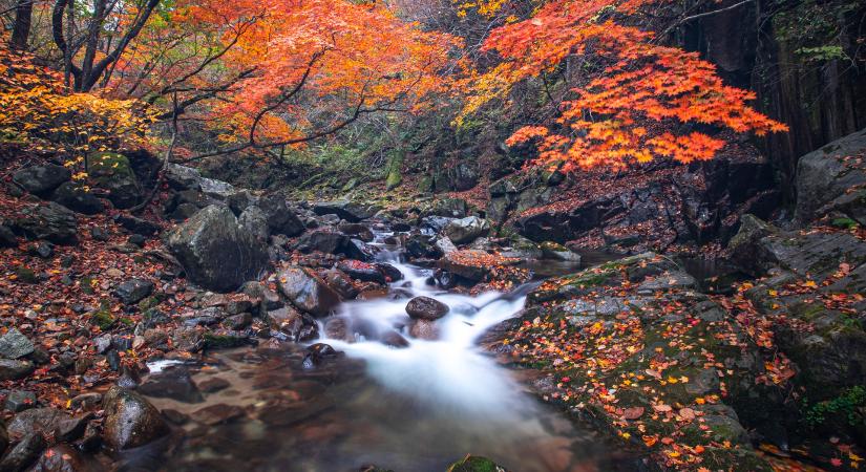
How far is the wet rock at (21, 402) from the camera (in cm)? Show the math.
Opposite edges: (2, 401), (37, 401)
True span ≈ 36.8 cm
Apparent span = 37 − 2 = 35 px
Focal length ≈ 420 px
Depth = focal length × true span ÷ apparent span = 420 × 36.8 ÷ 35 = 441.6 cm
